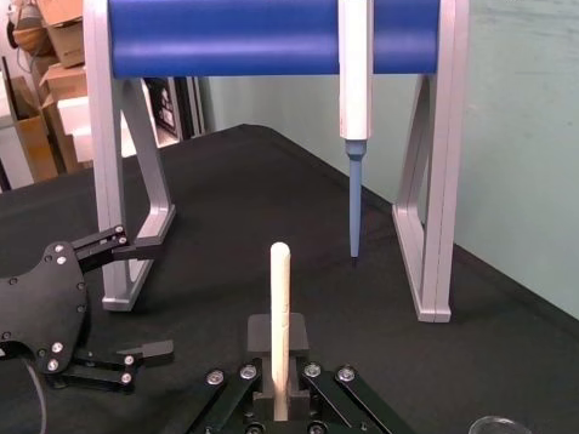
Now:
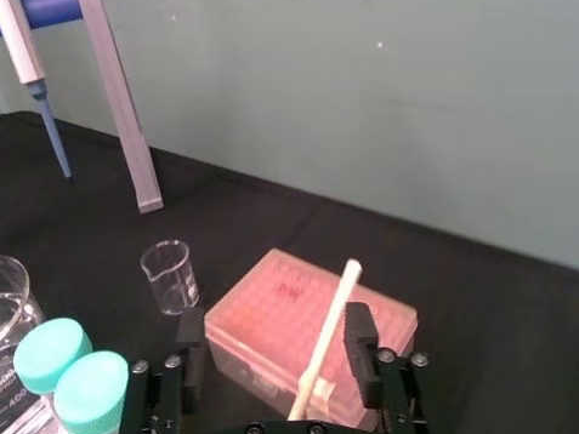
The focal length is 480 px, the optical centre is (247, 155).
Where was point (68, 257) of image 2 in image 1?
[327, 350]
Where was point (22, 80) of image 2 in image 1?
[349, 135]
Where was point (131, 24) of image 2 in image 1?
hidden
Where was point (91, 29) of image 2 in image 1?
[443, 88]
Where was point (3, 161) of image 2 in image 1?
[246, 184]
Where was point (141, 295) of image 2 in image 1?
out of view
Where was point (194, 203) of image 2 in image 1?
[492, 331]
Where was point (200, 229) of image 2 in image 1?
[508, 381]
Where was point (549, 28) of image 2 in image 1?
out of view
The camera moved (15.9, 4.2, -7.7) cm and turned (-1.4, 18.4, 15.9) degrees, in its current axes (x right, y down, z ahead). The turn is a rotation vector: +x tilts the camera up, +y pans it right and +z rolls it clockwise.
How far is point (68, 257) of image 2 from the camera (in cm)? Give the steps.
Same point in image 1: (327, 350)
Lens distortion: small
Without the rotation = (327, 350) rotated by (1.4, -18.4, -15.9) degrees = (221, 326)
Shift in x = 221 − 68 = 153 px
Pixels from centre = 221 − 247 = -26 px
Depth = (focal length × move right − pixels from centre × move ahead) / shift = (480 × 15.9 − (-26) × (-7.7)) / 153 = (7632 − 200.2) / 153 = 7431.8 / 153 = 48.6 cm
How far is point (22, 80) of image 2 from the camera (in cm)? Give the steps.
Same point in image 1: (349, 135)
Lens distortion: small
Without the rotation = (349, 135) rotated by (1.4, -18.4, -15.9) degrees = (184, 118)
Shift in x = 184 − 22 = 162 px
Pixels from centre = 184 − 247 = -63 px
Depth = (focal length × move right − pixels from centre × move ahead) / shift = (480 × 15.9 − (-63) × (-7.7)) / 162 = (7632 − 485.1) / 162 = 7146.9 / 162 = 44.1 cm
